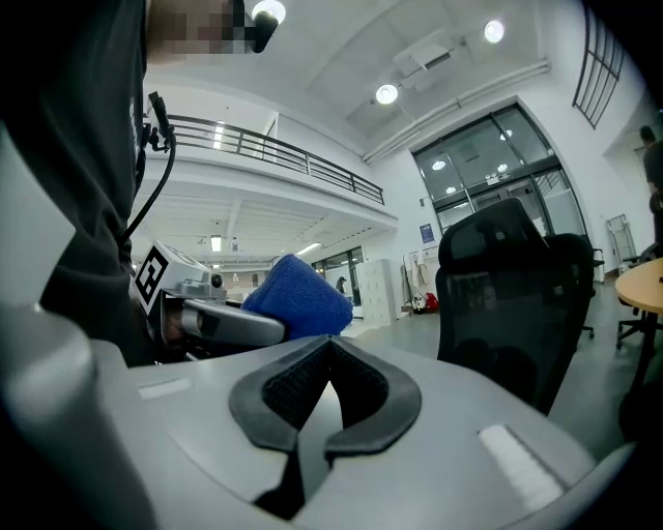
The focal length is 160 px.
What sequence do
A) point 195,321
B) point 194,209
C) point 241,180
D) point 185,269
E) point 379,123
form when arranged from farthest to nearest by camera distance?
1. point 379,123
2. point 194,209
3. point 241,180
4. point 185,269
5. point 195,321

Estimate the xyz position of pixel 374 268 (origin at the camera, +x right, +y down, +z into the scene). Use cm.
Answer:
(117.2, 26.5, 418.1)

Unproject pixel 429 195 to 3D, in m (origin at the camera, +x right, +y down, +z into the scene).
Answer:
(2.463, -1.610, 3.412)

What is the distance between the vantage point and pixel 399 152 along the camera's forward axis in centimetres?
380.8

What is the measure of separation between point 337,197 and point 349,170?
63.84 inches

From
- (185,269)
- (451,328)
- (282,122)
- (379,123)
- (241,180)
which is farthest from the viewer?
(379,123)

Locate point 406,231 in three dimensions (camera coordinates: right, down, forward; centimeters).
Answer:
(195.2, -71.9, 381.4)

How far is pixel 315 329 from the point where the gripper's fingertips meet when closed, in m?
0.032

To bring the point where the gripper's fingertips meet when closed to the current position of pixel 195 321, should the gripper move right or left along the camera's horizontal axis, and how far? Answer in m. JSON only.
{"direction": "left", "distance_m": 0.120}

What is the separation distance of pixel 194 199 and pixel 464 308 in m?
3.215

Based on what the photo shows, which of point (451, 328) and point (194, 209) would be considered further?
point (194, 209)

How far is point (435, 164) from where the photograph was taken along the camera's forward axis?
3316mm

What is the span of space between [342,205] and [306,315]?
112.03 inches

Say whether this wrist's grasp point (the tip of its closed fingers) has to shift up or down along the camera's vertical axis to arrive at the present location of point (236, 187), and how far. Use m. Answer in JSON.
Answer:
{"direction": "up", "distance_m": 0.913}

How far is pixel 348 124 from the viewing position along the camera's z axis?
3.605 metres

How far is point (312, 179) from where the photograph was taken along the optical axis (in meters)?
2.289

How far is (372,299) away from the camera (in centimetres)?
416.4

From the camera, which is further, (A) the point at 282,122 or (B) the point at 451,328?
(A) the point at 282,122

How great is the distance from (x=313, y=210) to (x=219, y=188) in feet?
4.812

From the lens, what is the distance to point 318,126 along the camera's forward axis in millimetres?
3159

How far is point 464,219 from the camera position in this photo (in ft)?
1.270

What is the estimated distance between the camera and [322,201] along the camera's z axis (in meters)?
2.490

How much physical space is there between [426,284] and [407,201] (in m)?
2.176

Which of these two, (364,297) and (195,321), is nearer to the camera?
(195,321)

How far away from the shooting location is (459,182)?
115.08 inches

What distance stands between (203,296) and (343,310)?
0.165m

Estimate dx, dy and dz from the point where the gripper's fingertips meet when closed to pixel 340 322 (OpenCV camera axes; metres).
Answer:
(0.015, 0.007, 0.035)
